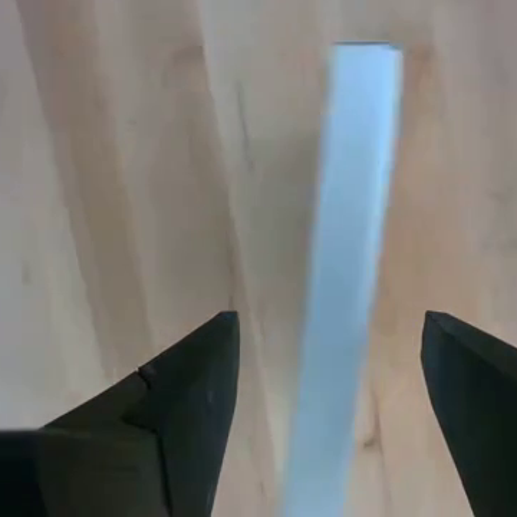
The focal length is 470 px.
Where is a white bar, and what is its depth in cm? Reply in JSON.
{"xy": [343, 244], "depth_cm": 10.1}
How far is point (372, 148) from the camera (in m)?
0.099
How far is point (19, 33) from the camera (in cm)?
20.4
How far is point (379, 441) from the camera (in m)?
0.195
